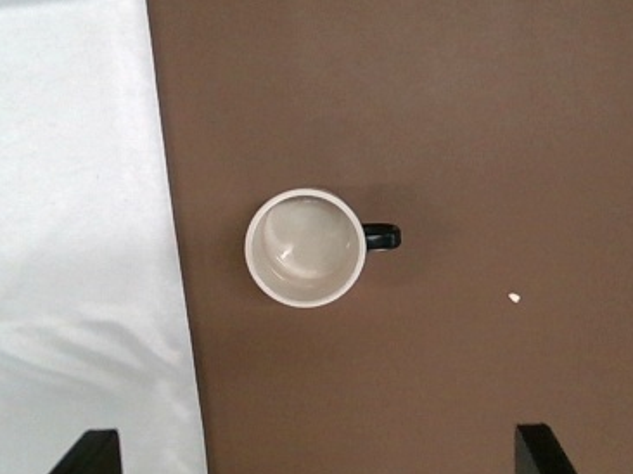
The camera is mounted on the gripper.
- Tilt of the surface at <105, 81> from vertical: 89 degrees
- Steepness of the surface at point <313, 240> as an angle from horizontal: 2 degrees
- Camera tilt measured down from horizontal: 82 degrees
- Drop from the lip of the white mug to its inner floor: 8.7 cm
